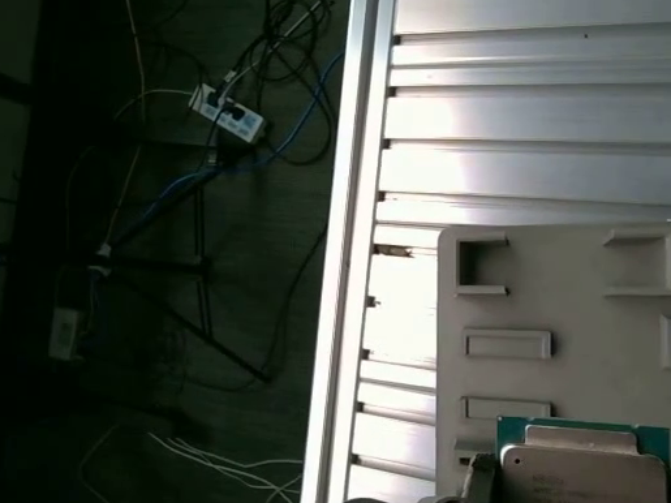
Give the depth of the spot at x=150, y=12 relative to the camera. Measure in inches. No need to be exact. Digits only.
56
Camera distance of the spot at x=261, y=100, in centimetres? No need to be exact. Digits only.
128
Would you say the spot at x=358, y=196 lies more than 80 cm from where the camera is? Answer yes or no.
No.
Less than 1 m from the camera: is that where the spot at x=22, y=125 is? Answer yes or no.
No.
